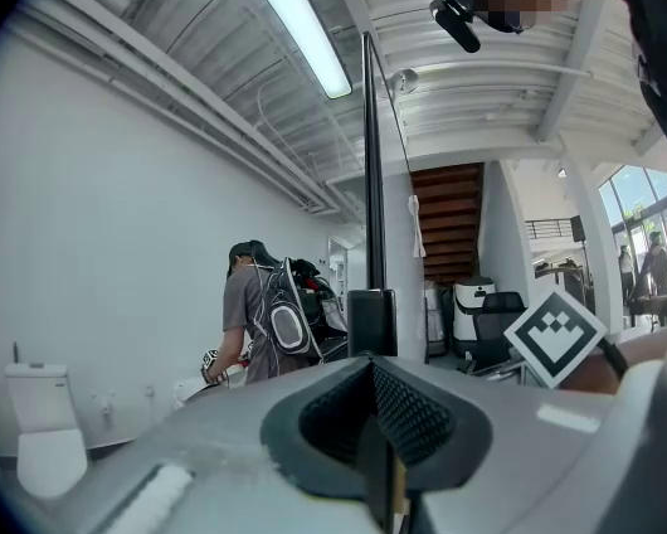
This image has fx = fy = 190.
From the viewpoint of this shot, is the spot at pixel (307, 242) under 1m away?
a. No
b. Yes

a. No

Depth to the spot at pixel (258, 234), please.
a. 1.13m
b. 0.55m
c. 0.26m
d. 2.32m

d. 2.32m

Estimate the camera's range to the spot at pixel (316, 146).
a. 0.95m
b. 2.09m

b. 2.09m

